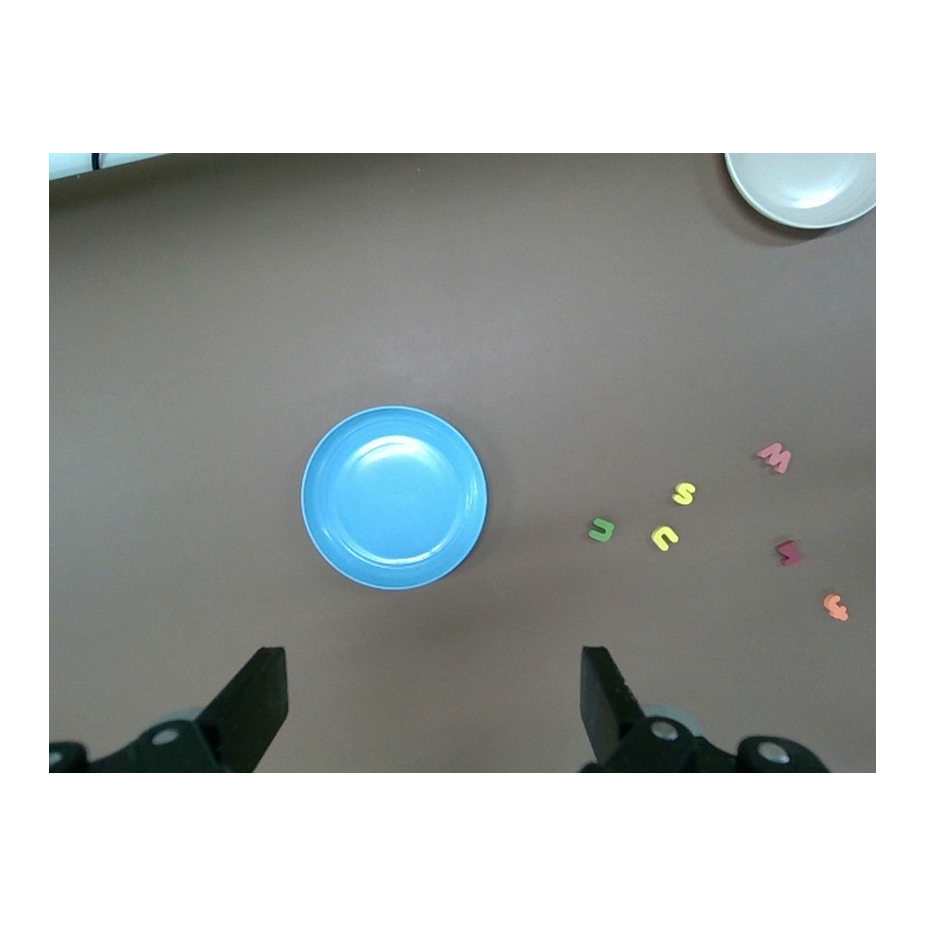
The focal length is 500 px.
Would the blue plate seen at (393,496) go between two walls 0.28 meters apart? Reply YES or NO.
YES
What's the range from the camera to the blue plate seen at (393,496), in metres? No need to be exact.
0.55 meters
